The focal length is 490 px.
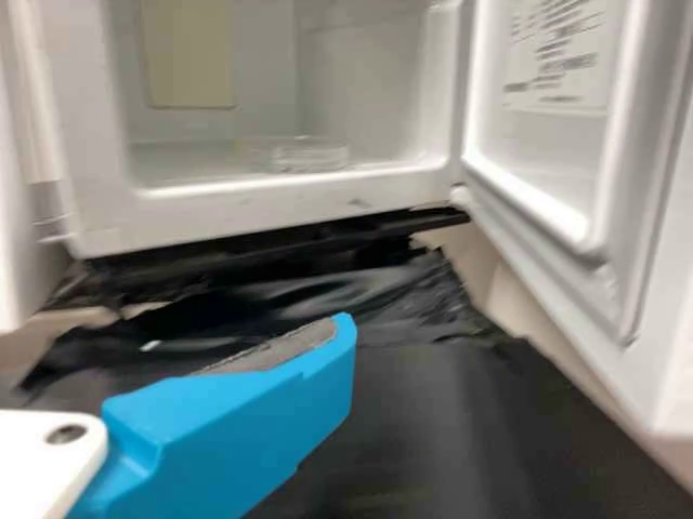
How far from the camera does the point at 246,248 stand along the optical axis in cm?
31.9

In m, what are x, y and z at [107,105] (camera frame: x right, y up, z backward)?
(-0.119, 0.076, -0.244)

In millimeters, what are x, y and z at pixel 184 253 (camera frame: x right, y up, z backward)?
(-99, 3, -300)

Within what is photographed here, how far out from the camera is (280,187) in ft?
1.002

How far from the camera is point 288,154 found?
339 millimetres

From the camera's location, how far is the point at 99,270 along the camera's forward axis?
27.8cm

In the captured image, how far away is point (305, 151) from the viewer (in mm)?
347

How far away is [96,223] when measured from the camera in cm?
26.0

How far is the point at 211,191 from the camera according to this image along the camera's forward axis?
0.932ft

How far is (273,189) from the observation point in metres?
0.303

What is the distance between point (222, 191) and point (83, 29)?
10.2 cm

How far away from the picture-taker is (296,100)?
0.544 meters

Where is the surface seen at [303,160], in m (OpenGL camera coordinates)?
(-0.029, 0.068, -0.338)
